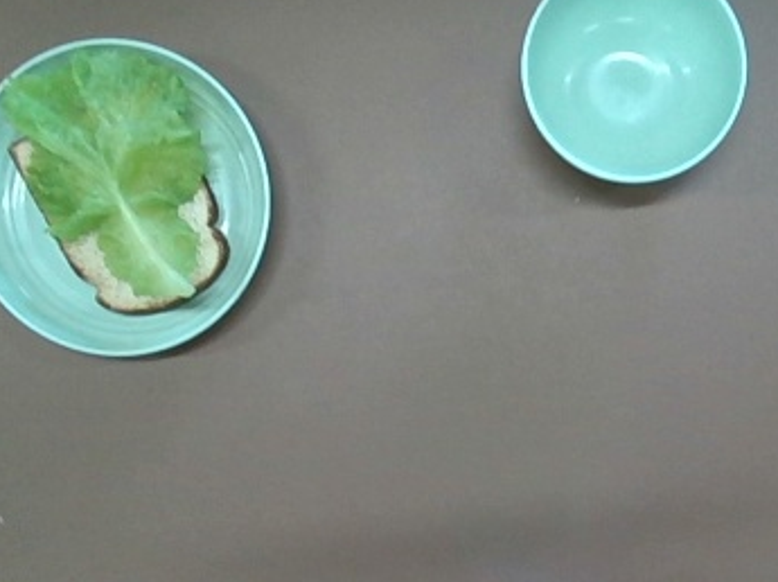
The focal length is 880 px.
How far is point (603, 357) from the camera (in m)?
0.585
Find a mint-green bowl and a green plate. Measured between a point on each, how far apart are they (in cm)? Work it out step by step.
Mint-green bowl: pixel (632, 55), depth ≈ 55.5 cm
Green plate: pixel (21, 262), depth ≈ 57.2 cm
Offset across the image ≈ 42.0 cm
Depth offset = 57.2 − 55.5 = 1.7 cm
Total distance = √(offset across the image² + depth offset²) = √(42.0² + 1.7²) = 42.0 cm
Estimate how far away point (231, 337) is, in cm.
58.6
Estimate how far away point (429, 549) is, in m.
0.597
